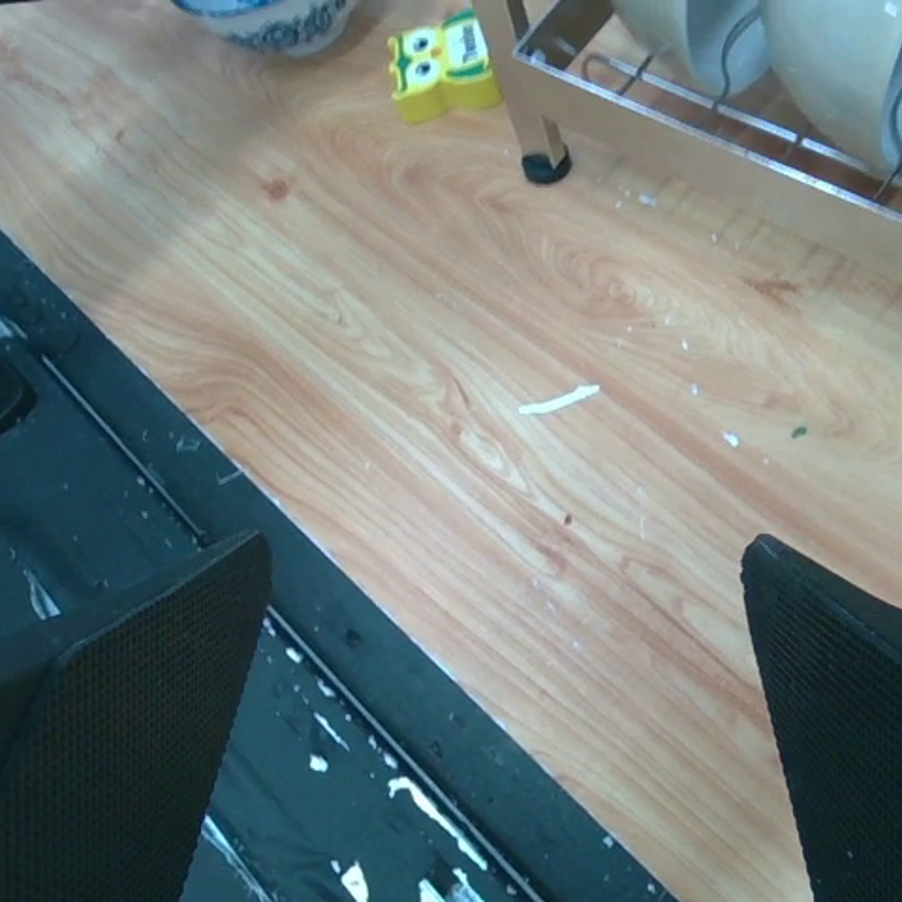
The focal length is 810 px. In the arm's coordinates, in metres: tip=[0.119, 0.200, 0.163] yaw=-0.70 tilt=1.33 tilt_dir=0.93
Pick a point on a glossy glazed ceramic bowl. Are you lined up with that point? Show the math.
Glossy glazed ceramic bowl: at (855, 47)
Where the gripper would land if lowered vertically: (622, 691)
Error right in the image: about 0.093 m
Error up in the image: about 0.162 m
Image right, in the arm's axes = (cos(yaw), sin(yaw)) = (cos(-0.70), sin(-0.70)) = (0.765, -0.644)
Image up, in the arm's axes = (-sin(yaw), cos(yaw)) = (0.644, 0.765)
Move = error right * image right + error up * image up = 0.093 * (0.765, -0.644) + 0.162 * (0.644, 0.765) = (0.175, 0.064) m
Target = tip + move = (0.119, 0.200) + (0.175, 0.064) = (0.294, 0.264) m
Length of the move = sqrt(0.175^2 + 0.064^2) = 0.186 m
Lined up (within 0.02 m)? 0.186 >= 0.02, so no
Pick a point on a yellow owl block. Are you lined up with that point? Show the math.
Yellow owl block: at (440, 66)
Where the gripper would land if lowered vertically: (622, 691)
Error right in the image: about -0.075 m
Error up in the image: about 0.304 m
Image right, in the arm's axes = (cos(yaw), sin(yaw)) = (cos(-0.70), sin(-0.70)) = (0.765, -0.644)
Image up, in the arm's axes = (-sin(yaw), cos(yaw)) = (0.644, 0.765)
Move = error right * image right + error up * image up = -0.075 * (0.765, -0.644) + 0.304 * (0.644, 0.765) = (0.138, 0.281) m
Target = tip + move = (0.119, 0.200) + (0.138, 0.281) = (0.257, 0.481) m
Length of the move = sqrt(0.138^2 + 0.281^2) = 0.313 m
Lined up (within 0.02 m)? 0.313 >= 0.02, so no
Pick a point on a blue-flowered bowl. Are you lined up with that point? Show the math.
Blue-flowered bowl: at (292, 36)
Where the gripper would land if lowered vertically: (622, 691)
Error right in the image: about -0.160 m
Error up in the image: about 0.345 m
Image right, in the arm's axes = (cos(yaw), sin(yaw)) = (cos(-0.70), sin(-0.70)) = (0.765, -0.644)
Image up, in the arm's axes = (-sin(yaw), cos(yaw)) = (0.644, 0.765)
Move = error right * image right + error up * image up = -0.160 * (0.765, -0.644) + 0.345 * (0.644, 0.765) = (0.100, 0.367) m
Target = tip + move = (0.119, 0.200) + (0.100, 0.367) = (0.219, 0.567) m
Length of the move = sqrt(0.100^2 + 0.367^2) = 0.380 m
Lined up (within 0.02 m)? 0.380 >= 0.02, so no
